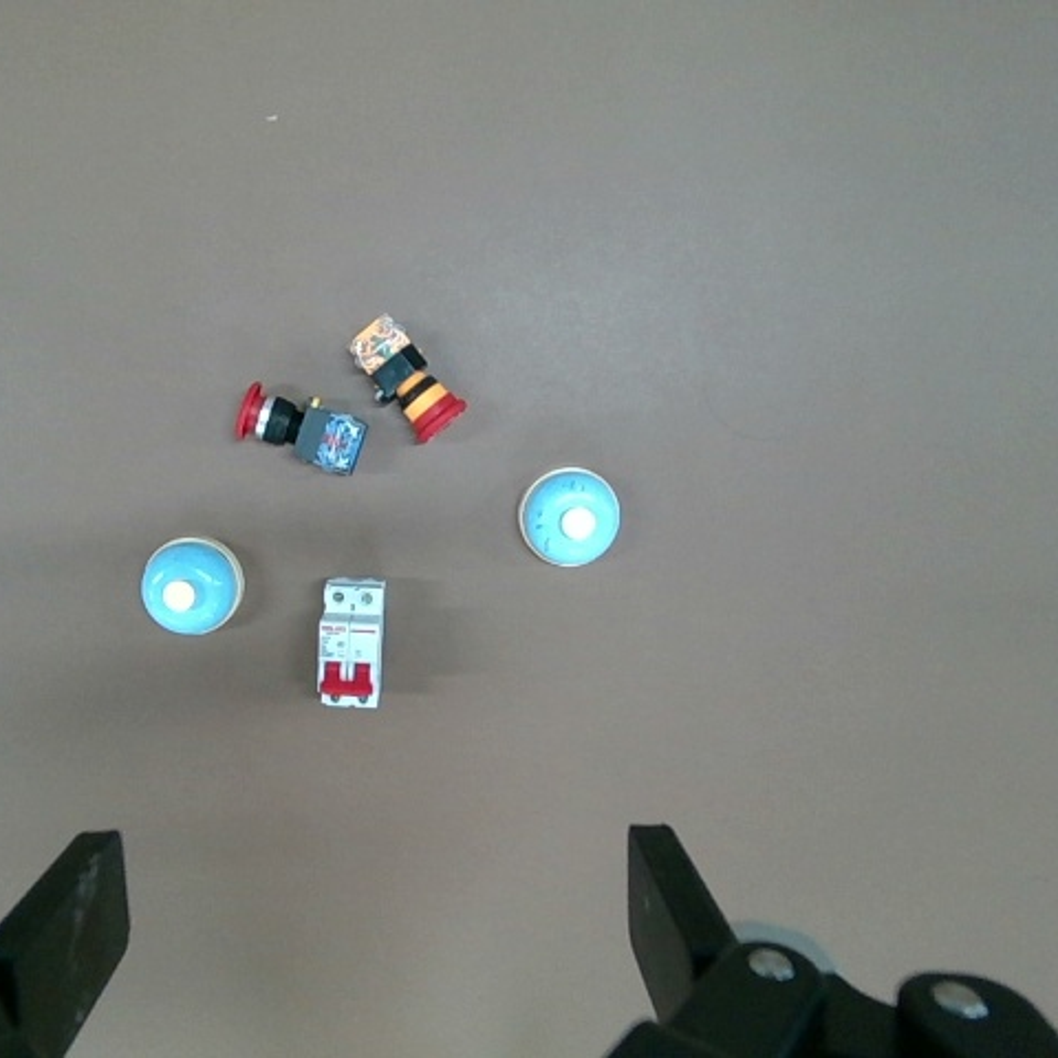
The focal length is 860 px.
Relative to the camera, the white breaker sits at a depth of 50.6 cm.
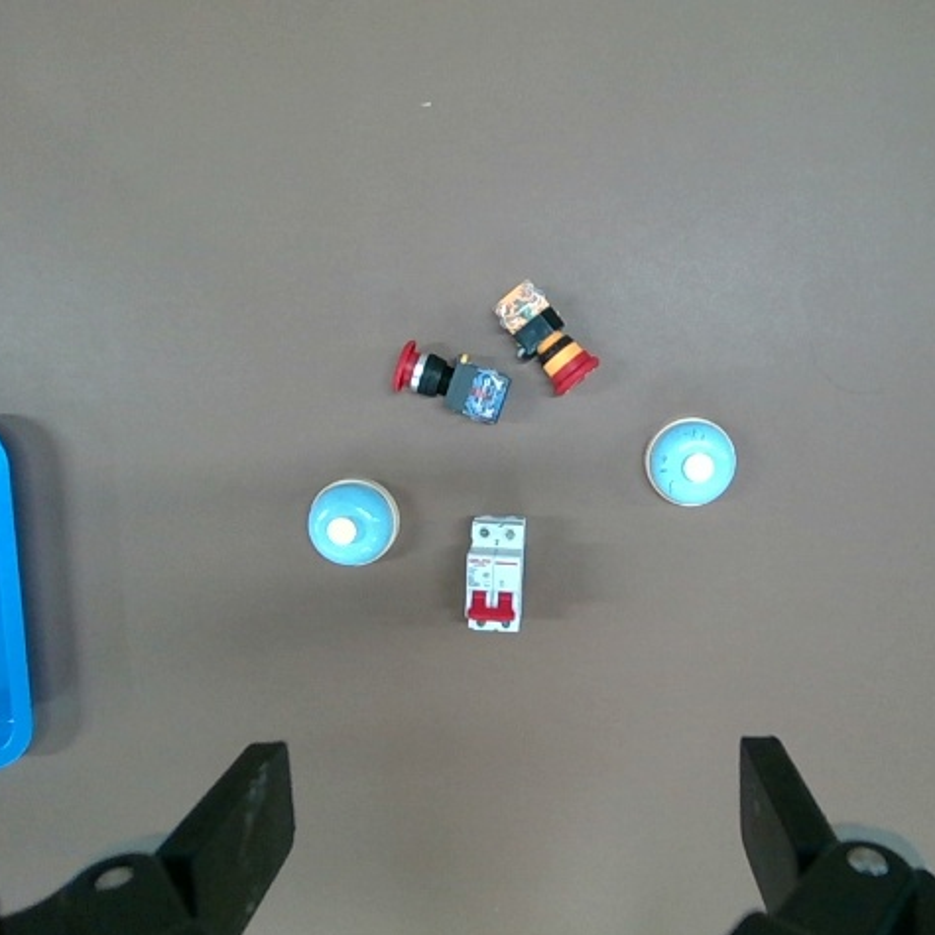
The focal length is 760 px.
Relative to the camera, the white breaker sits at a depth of 51.8 cm.
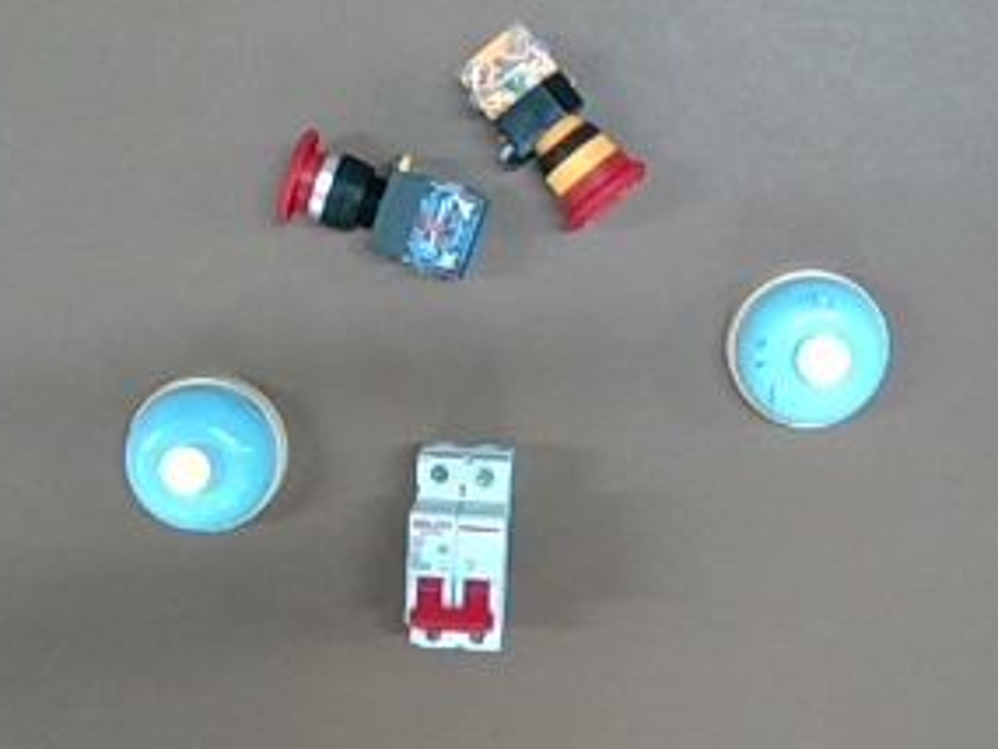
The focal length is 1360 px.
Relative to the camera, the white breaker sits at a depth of 50.3 cm.
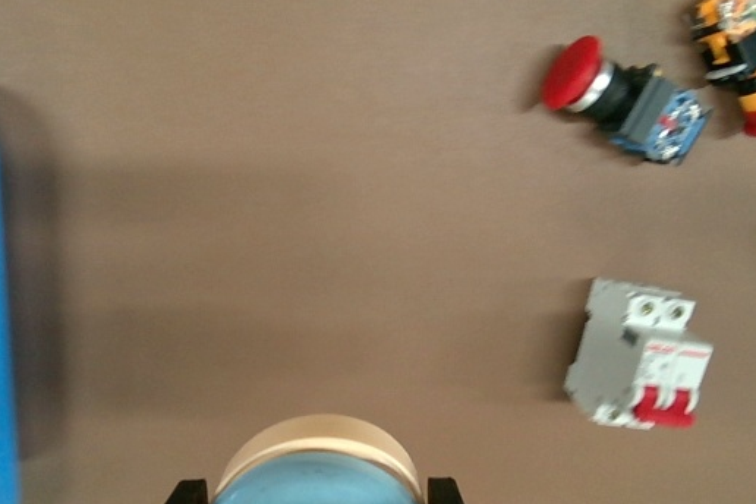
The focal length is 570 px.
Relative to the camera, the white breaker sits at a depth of 28.5 cm.
